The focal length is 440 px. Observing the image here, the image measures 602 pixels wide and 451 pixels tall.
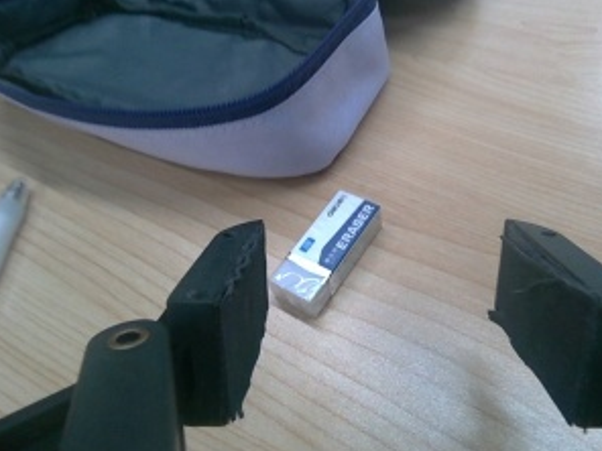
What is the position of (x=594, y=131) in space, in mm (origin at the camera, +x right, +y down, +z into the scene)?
(118, -38, 166)

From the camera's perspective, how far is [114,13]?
0.959 feet

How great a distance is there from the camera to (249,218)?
0.175 m

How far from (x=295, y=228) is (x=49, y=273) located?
0.096m

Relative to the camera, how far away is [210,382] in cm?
7.0

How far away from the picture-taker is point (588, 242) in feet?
0.451

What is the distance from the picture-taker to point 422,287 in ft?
0.462

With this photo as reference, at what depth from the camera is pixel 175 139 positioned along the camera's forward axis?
16.1cm

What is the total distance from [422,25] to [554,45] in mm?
69

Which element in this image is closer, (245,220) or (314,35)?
(245,220)

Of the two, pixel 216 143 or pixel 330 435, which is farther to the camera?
pixel 216 143

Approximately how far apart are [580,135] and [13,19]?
0.298 m

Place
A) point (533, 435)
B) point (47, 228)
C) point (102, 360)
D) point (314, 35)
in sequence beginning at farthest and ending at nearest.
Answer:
point (314, 35), point (47, 228), point (533, 435), point (102, 360)

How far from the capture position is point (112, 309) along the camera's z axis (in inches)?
6.35

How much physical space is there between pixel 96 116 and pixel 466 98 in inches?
5.96

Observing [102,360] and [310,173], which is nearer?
[102,360]

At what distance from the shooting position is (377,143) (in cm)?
18.7

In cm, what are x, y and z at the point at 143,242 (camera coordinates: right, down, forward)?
(-6.0, 0.7, 17.8)

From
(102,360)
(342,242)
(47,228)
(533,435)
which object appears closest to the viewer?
(102,360)

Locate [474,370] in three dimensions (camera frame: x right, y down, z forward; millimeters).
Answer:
(50, 42, 122)

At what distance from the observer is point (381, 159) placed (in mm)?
180

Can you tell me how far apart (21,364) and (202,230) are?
0.240ft

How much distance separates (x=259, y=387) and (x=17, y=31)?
0.254 metres
